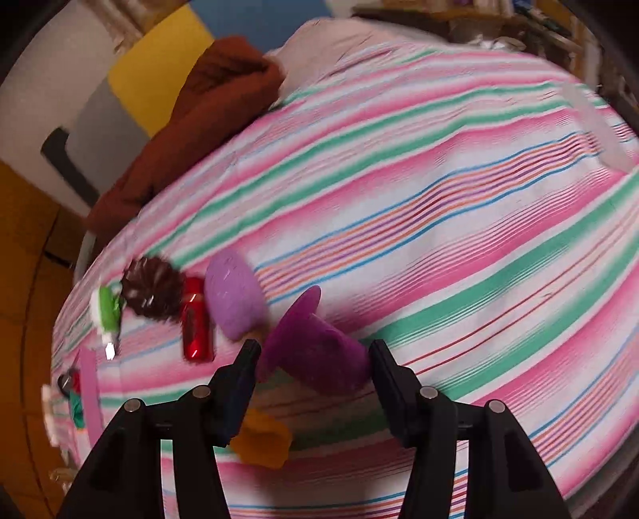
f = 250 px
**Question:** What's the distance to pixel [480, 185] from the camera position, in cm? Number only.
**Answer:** 13.6

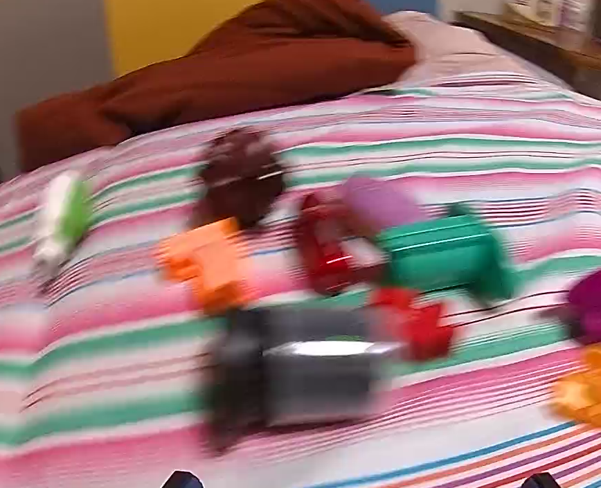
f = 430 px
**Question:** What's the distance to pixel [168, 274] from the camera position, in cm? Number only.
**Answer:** 22.8

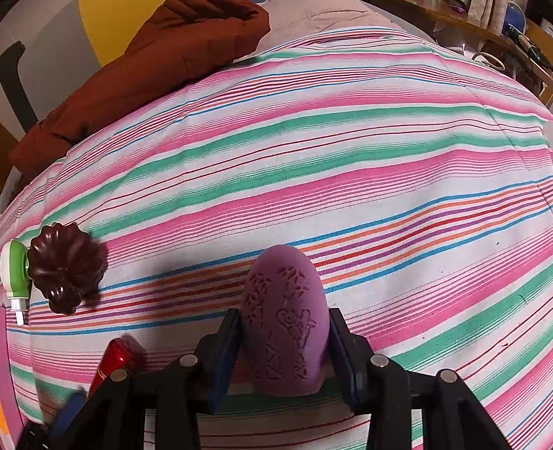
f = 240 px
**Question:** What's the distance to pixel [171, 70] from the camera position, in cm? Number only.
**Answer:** 20.3

